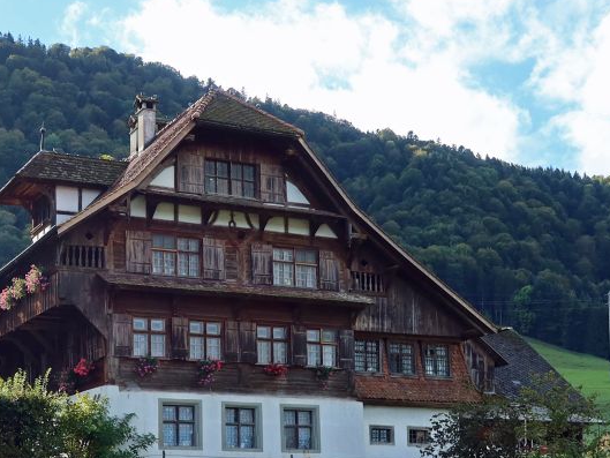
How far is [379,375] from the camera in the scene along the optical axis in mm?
49677

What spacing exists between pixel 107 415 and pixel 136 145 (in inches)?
573

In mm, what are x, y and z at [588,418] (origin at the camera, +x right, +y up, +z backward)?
(8662, -5787, -40469)

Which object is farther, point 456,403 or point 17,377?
point 456,403

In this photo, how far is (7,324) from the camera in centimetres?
4769

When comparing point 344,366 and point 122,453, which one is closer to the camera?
point 122,453

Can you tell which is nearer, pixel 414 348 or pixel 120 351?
pixel 120 351

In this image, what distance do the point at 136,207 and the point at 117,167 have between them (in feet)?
17.6

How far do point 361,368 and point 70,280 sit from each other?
1255 cm

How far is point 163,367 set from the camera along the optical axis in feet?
142

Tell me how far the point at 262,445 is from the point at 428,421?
26.2 ft

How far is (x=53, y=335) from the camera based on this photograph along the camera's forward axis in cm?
4779

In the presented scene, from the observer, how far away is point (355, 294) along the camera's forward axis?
158 ft

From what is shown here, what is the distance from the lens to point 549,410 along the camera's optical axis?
38343mm

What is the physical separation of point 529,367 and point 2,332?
22.6m

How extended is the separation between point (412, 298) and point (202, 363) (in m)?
10.6

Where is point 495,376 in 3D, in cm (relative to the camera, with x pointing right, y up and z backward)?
(789, -613, -5482)

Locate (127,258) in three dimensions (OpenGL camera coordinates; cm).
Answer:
(-590, -100, -4344)

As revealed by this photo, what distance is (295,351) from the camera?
45.7 meters

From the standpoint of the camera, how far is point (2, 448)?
38153 mm

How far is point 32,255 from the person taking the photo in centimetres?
4540
